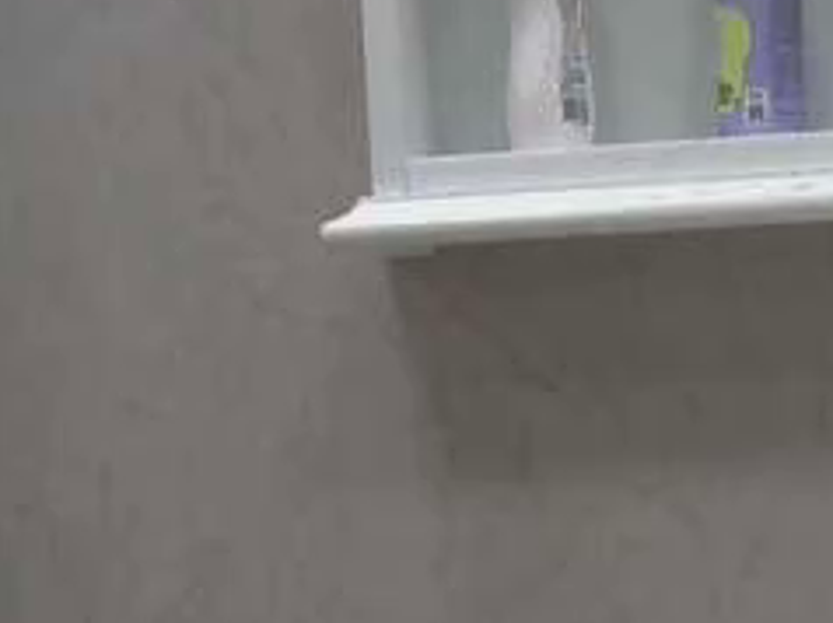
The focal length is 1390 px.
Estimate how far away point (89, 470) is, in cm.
64.7
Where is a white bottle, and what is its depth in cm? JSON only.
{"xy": [540, 12], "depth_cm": 53.8}
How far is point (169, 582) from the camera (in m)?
0.647
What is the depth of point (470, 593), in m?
0.629
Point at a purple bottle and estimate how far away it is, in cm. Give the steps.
Location: (757, 19)
Endpoints: (716, 18), (803, 16)
Size in pixels = √((803 - 716)² + (18 - 16)²) = 87 px
Actual size ≈ 3.4 cm
Depth = focal length × actual size / size in pixels = 1390 × 3.4 / 87 = 54.3 cm
